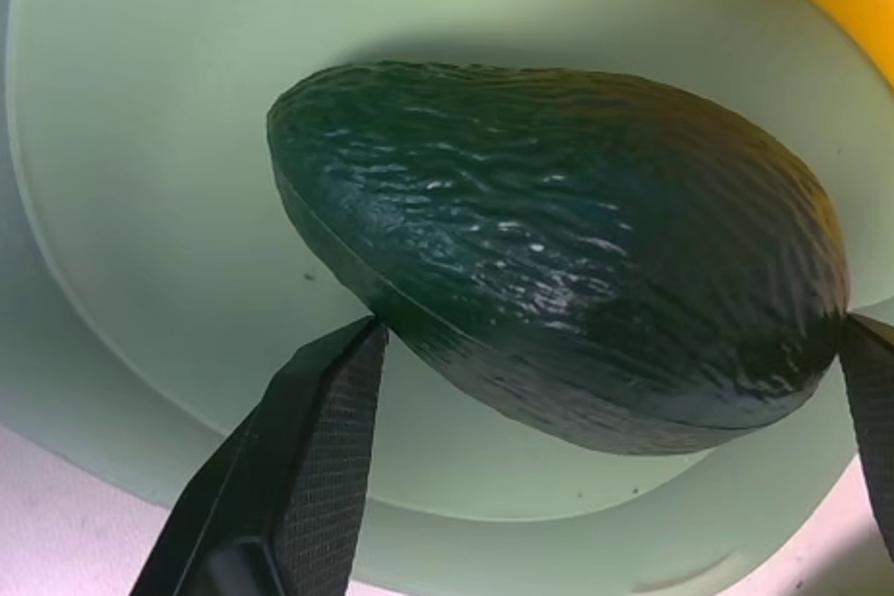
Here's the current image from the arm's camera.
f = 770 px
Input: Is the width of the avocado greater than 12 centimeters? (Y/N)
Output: N
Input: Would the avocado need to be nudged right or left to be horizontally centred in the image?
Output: left
